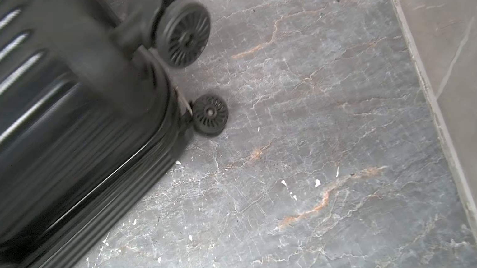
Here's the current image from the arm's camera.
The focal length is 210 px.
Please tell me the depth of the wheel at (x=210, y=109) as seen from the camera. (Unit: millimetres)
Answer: About 326 mm.
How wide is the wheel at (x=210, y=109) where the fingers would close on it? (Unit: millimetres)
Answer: About 56 mm.
